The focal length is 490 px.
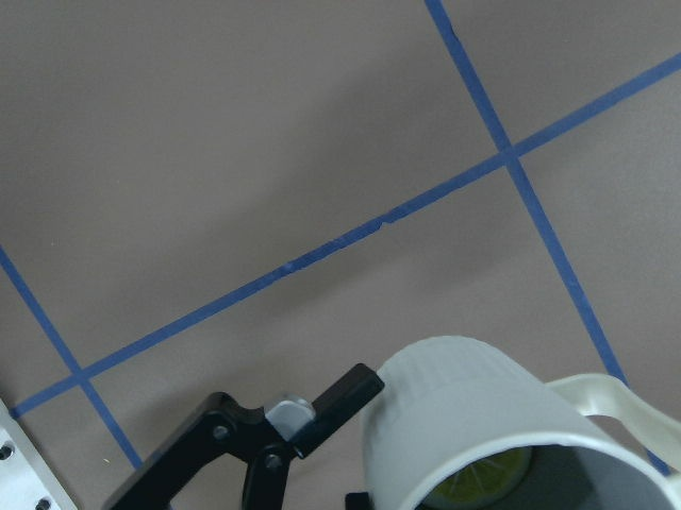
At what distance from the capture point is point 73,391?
1.406ft

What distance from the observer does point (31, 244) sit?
0.407m

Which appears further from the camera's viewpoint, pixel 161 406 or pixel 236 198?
pixel 161 406

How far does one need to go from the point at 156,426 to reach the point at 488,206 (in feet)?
1.087

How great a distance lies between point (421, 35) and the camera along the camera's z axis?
0.351 m

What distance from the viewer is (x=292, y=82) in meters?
0.365

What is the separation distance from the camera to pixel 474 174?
0.365m

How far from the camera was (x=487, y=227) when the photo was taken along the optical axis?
0.371 m

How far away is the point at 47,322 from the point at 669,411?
511 mm

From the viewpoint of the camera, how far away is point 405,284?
1.262 ft

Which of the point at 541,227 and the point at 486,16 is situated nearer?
the point at 486,16

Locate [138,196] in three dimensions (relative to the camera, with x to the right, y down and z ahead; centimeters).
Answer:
(-16.0, -4.9, 39.1)

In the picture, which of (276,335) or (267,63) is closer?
(267,63)

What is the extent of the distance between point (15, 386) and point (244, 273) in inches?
9.22

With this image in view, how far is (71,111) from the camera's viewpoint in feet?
1.258

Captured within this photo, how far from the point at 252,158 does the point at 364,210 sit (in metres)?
0.094

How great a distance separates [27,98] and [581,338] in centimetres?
46.9

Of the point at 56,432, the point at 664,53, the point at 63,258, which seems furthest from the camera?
the point at 56,432

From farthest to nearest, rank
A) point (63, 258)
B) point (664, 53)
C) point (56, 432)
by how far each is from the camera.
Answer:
point (56, 432) → point (63, 258) → point (664, 53)

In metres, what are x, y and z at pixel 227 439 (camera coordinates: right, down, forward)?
(-0.036, 0.058, 0.159)

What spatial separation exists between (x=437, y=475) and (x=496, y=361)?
5.7 centimetres

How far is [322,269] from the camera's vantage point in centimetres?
38.9

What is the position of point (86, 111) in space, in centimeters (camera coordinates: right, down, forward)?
(-19.7, -11.4, 38.2)
